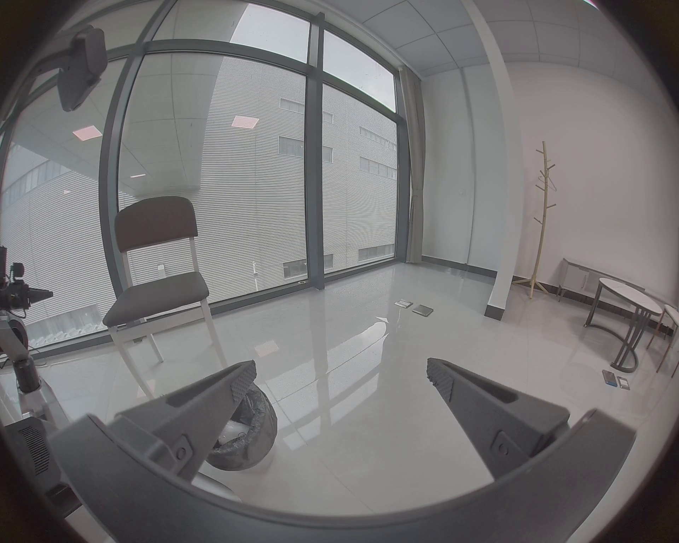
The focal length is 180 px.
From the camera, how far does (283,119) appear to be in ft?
4.005

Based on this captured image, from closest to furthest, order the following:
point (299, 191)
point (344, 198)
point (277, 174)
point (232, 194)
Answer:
point (232, 194) → point (277, 174) → point (299, 191) → point (344, 198)

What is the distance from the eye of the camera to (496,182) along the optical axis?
5.415 feet

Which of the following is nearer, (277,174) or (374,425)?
(374,425)

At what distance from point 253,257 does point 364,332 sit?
1002 mm

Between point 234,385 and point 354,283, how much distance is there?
1.760 metres

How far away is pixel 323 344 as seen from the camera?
0.948 meters

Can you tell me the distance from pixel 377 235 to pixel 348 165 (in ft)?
3.041

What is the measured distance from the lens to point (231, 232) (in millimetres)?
1208

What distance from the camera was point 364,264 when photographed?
2.228 m

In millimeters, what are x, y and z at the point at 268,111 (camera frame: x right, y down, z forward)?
(-575, -1292, 1121)

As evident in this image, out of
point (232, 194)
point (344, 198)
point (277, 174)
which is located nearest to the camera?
point (232, 194)

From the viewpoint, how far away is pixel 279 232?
1.465 m

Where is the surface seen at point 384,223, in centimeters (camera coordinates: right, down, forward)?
(59.4, -64.0, 233.9)

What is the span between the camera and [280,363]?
0.803 metres

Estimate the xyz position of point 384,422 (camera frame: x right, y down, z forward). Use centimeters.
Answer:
(15.6, 52.8, 51.8)

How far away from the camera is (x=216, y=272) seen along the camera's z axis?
1.193m

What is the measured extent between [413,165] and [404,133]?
501 mm

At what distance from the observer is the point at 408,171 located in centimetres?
220.9

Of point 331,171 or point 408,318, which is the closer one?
point 408,318

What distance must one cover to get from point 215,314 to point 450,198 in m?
2.905

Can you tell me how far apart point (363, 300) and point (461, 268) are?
1702mm

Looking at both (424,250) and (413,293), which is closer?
(413,293)
